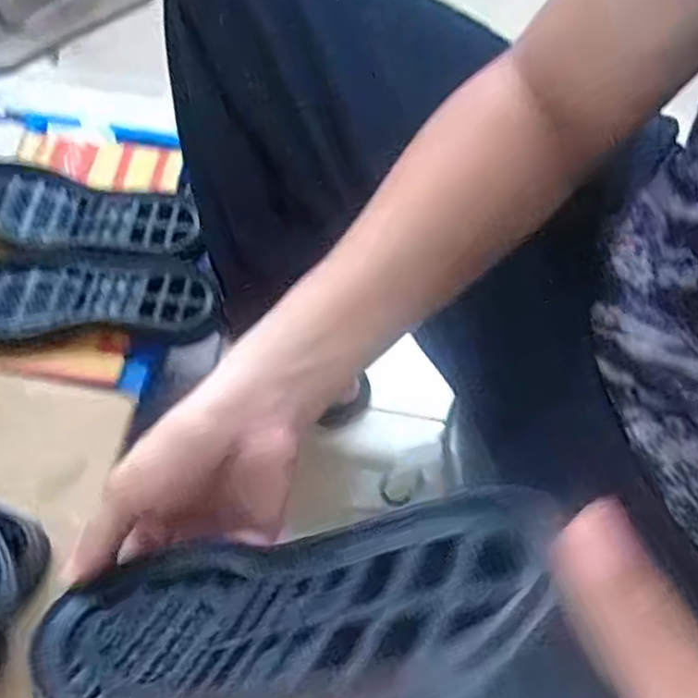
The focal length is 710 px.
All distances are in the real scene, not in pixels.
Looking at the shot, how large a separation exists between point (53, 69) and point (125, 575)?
90.3 centimetres

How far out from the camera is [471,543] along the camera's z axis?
18.5 cm

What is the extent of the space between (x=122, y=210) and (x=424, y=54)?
1.023 feet

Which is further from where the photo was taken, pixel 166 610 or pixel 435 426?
pixel 435 426

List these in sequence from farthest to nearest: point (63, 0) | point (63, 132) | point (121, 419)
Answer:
point (63, 0) > point (63, 132) > point (121, 419)

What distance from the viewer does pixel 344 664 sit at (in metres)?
0.17

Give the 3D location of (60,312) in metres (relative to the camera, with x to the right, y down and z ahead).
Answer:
(-0.253, -0.031, 0.634)

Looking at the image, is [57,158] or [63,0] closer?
[57,158]

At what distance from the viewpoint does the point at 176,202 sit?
26.25 inches

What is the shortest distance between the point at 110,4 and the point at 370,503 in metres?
0.82

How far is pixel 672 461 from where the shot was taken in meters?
0.30

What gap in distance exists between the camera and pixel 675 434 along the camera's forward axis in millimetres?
296

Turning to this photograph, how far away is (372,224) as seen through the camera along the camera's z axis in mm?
338

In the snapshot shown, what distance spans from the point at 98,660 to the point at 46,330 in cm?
40.8

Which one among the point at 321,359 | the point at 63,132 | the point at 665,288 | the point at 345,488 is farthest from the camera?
the point at 63,132

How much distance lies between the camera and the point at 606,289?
1.123 feet

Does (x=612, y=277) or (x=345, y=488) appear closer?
(x=612, y=277)

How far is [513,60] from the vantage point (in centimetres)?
33.9

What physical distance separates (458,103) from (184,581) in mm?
257

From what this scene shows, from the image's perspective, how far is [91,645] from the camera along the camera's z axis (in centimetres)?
29.5

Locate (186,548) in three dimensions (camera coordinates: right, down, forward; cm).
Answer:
(-7.2, 8.9, 31.5)

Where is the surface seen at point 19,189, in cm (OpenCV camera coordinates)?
(-32.0, -15.4, 70.6)

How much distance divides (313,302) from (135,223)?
38.8cm
